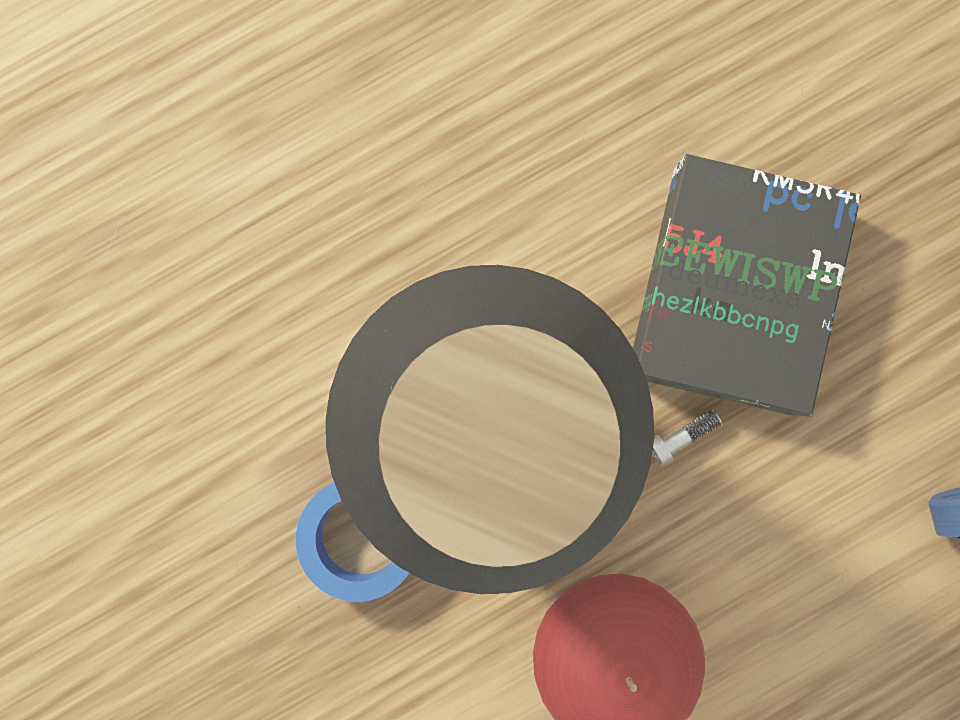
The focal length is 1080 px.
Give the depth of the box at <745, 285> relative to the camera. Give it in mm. 411 millimeters
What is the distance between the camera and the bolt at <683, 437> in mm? 425 millimeters
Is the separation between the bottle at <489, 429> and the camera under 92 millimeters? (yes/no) no
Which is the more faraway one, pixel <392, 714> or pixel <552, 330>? pixel <392, 714>
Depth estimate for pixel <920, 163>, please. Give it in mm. 440 millimeters
